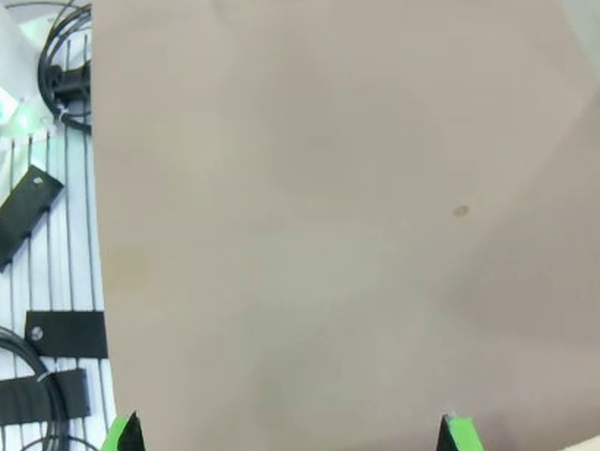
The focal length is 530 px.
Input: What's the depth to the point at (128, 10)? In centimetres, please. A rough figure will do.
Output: Roughly 61 cm.
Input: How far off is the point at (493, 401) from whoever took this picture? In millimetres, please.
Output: The point at (493, 401) sits about 441 mm away.
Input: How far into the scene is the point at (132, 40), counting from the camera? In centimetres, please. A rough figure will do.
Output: 59 cm or so.
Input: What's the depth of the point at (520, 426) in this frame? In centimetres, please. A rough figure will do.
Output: Its depth is about 43 cm.
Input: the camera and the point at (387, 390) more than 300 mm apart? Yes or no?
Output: yes
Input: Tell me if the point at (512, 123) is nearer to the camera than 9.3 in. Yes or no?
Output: no
